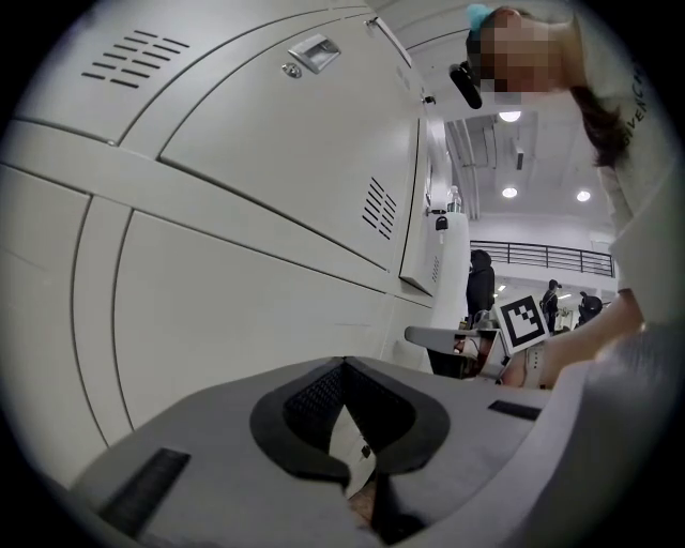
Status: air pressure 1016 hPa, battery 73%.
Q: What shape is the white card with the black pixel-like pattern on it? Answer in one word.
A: Square
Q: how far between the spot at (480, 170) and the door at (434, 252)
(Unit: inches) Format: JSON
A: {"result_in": 219.4}
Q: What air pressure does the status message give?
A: The air pressure is 1016 hPa.
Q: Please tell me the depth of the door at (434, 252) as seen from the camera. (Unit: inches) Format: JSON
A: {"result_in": 14.5}
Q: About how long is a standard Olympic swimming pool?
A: 50 metres
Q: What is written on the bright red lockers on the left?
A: The lockers are white or light grey, not red.
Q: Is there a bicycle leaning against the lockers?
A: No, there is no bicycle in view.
